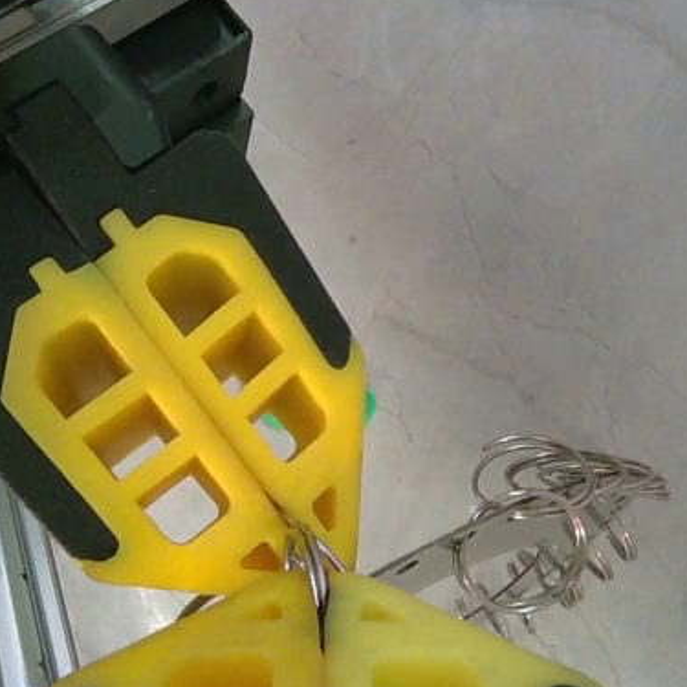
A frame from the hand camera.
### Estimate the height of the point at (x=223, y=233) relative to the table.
About 7.7 inches

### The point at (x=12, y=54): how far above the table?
About 8.5 inches

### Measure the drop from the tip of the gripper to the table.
About 6.9 inches

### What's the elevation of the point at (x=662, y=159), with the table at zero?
About 0.0 inches

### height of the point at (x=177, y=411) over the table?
About 7.4 inches

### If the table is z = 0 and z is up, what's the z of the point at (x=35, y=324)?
About 8.0 inches

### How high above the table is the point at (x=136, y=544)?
About 7.1 inches

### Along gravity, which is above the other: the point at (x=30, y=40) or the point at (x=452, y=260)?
The point at (x=30, y=40)

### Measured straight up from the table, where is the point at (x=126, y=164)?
About 8.1 inches

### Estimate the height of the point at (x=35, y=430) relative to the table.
About 7.7 inches

